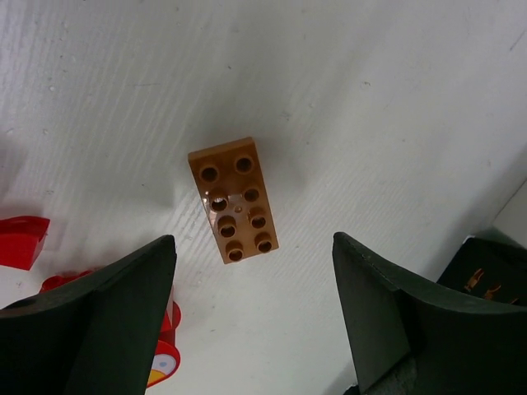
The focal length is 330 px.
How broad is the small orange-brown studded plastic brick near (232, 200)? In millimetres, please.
approximately 30 millimetres

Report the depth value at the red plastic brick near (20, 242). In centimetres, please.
approximately 14.1 centimetres

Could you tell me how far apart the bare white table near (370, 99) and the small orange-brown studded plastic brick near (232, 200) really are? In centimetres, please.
approximately 8.4 centimetres

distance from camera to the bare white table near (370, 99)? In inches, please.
approximately 6.3 inches

